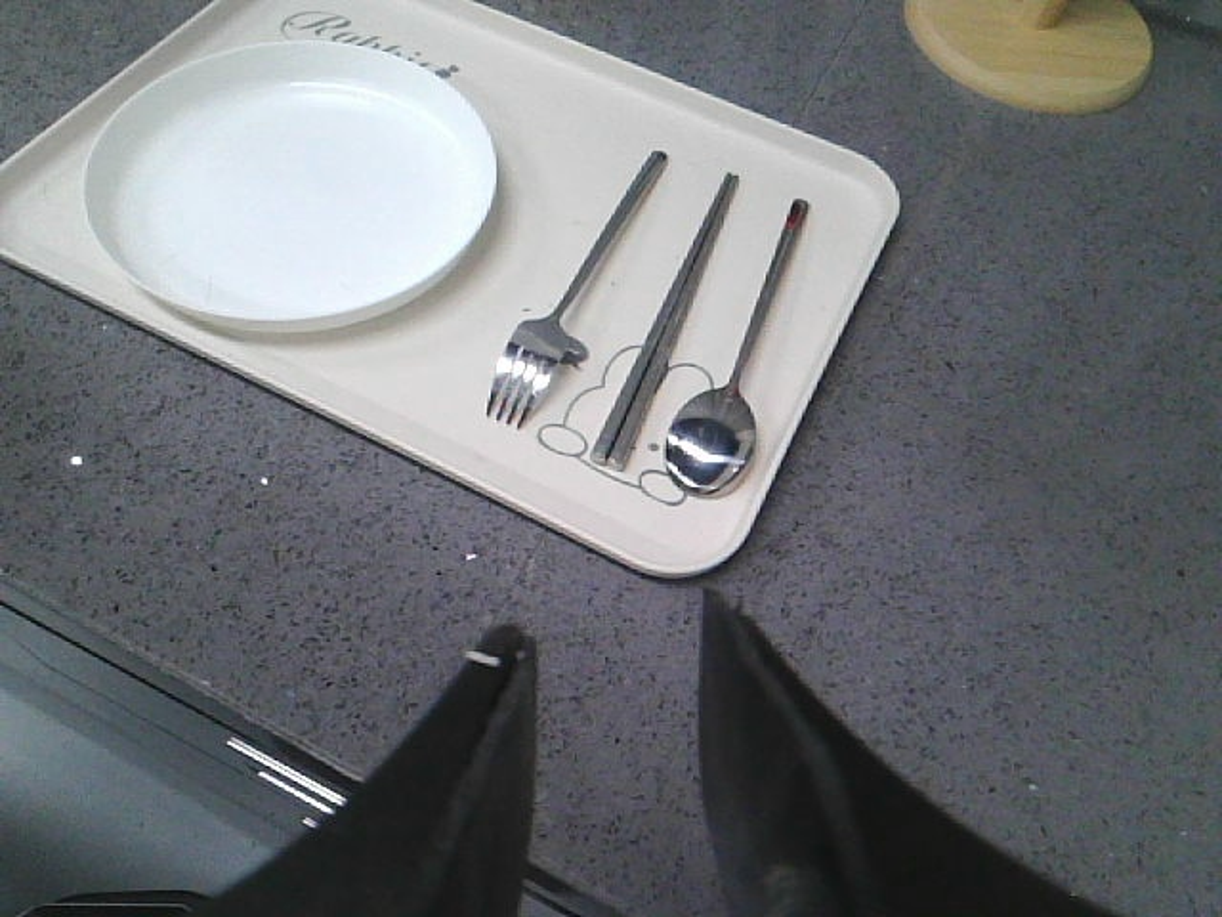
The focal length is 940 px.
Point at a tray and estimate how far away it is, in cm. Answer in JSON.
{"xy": [575, 115], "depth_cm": 50.1}
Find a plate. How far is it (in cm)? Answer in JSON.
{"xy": [291, 186], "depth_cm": 45.2}
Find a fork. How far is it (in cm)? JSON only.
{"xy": [541, 344], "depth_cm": 40.6}
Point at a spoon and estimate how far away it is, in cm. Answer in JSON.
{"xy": [711, 438], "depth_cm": 39.0}
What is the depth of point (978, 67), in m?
0.543
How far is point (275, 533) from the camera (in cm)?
36.2
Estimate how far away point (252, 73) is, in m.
0.480
